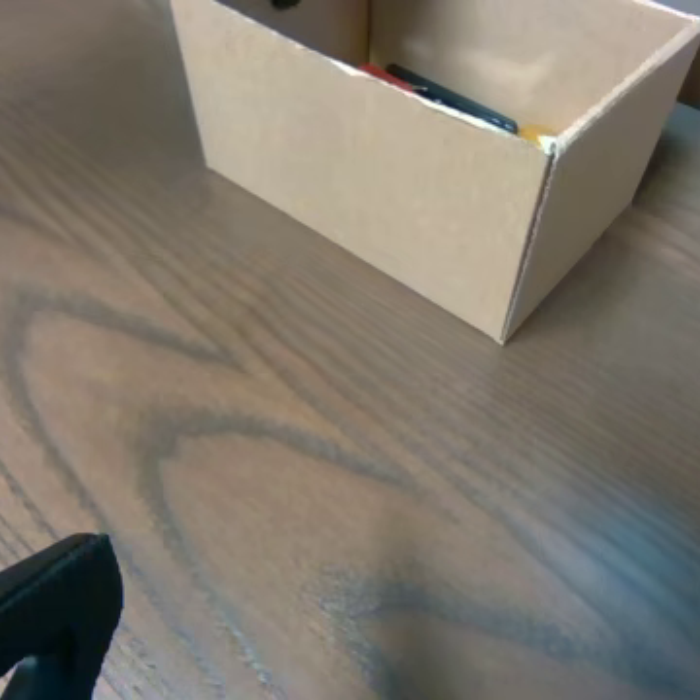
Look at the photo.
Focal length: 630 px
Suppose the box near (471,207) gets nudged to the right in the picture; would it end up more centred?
no

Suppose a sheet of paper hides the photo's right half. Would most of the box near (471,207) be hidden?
yes

